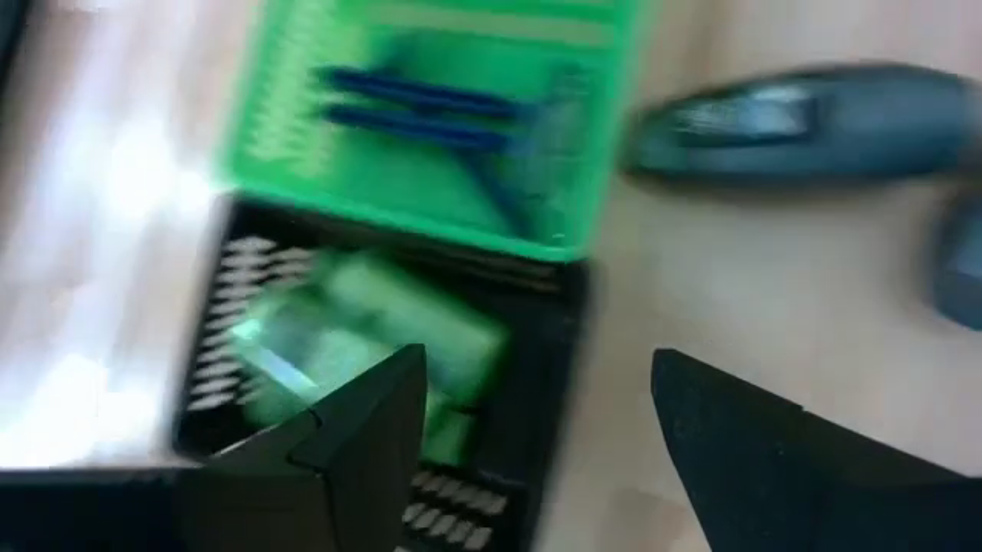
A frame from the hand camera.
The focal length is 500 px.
How far ahead of your fingertips is the green tray at 359,175, counting only the way the gripper faces?
a) 9.9 cm b) 22.7 cm c) 15.0 cm d) 34.3 cm
Answer: c)
With depth held fixed, what translation aligns the gripper with the green tray at 359,175?
a) right 7.7 cm, down 2.1 cm b) left 7.7 cm, down 2.1 cm c) right 7.7 cm, up 2.1 cm d) left 7.7 cm, up 2.1 cm
Answer: d)
How far the fingers are from the black tray at 530,293?
a) 17.7 cm b) 10.7 cm
Answer: b)
